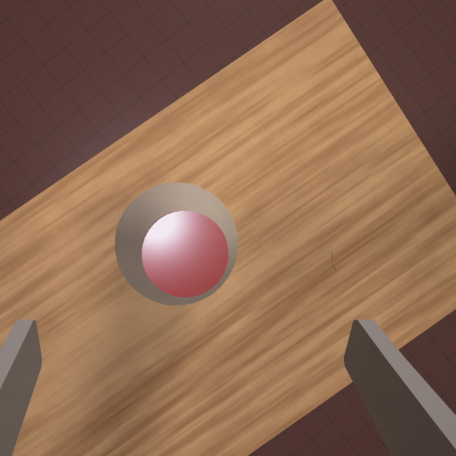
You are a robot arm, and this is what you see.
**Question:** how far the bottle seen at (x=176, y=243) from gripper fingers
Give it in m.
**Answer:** ~0.037 m

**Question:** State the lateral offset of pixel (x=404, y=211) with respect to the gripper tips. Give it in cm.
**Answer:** Right: 16.4 cm

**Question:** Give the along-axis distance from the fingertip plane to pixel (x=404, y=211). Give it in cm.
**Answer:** ~17.5 cm

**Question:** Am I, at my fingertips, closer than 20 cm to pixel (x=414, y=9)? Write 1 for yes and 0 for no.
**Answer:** 0

